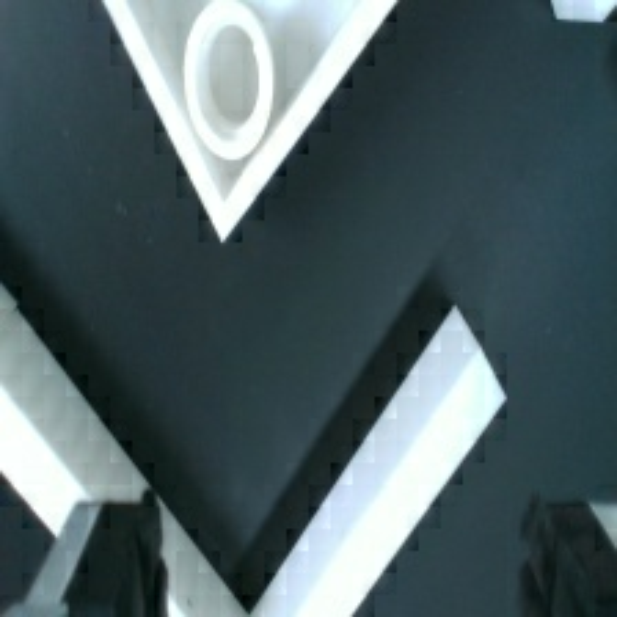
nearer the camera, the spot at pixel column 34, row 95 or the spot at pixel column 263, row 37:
The spot at pixel column 263, row 37
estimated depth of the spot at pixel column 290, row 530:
0.239 meters
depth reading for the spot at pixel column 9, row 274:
0.202 meters
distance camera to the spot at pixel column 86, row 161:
0.194 meters
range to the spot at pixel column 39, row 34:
0.183 meters
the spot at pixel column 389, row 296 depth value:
0.217 meters
